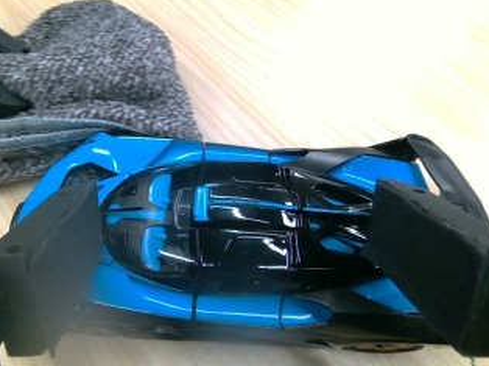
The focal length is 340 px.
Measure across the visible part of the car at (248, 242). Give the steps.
Physical size: about 6.2 cm
Opposite edges: (247, 339), (249, 149)
Size in pixels = sqrt((249 - 247)^2 + (339 - 149)^2) = 190 px
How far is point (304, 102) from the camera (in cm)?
17.4
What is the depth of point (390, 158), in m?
0.118
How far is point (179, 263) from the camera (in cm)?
9.7
